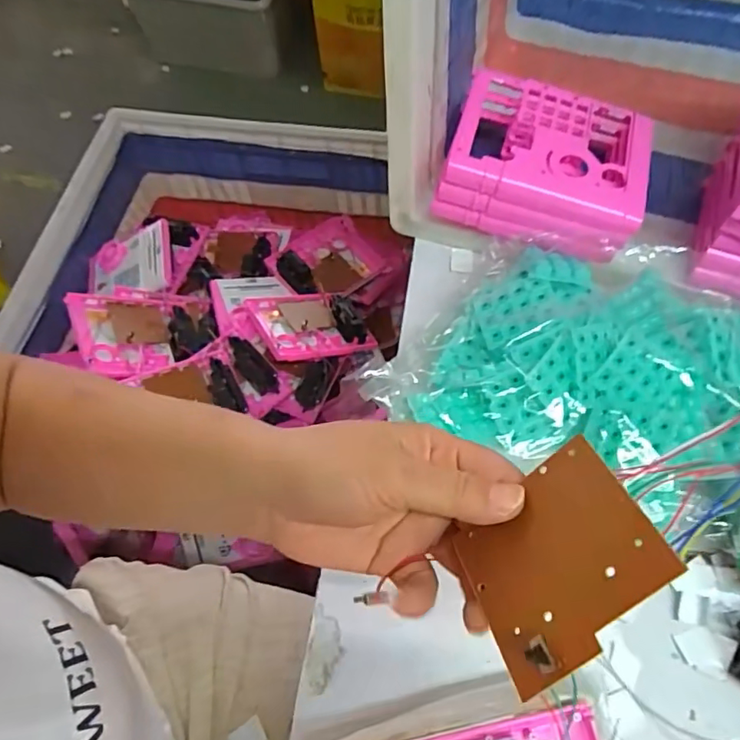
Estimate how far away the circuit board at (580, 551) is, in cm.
20.4
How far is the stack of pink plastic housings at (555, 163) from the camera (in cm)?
47.4
